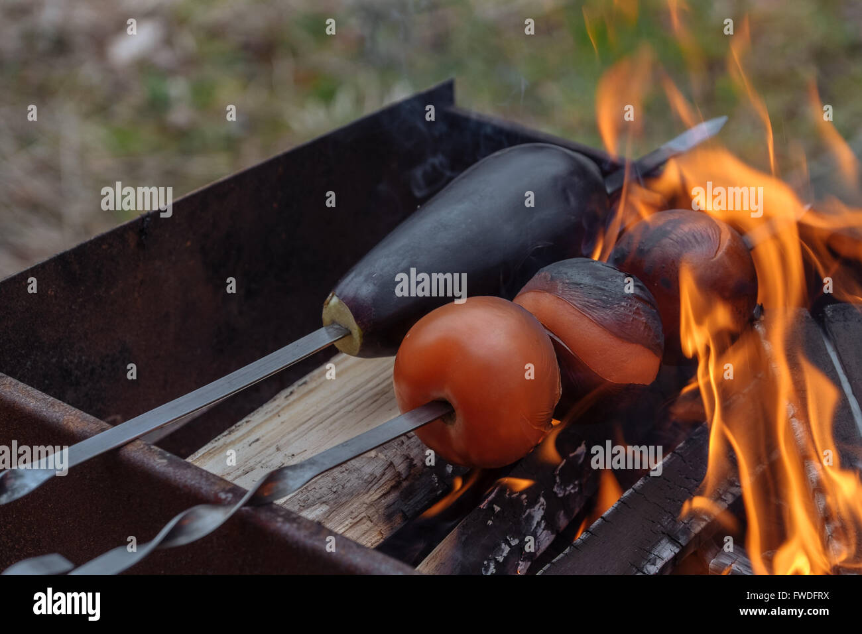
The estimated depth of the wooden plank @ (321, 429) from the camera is 0.636 metres.
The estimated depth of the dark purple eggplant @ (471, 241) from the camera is 0.610 metres.
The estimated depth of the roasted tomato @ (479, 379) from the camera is 0.519 metres.
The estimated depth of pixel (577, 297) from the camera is 0.558 metres.
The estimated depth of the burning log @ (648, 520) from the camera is 0.566 metres.
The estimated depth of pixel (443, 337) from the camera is 0.528 metres.
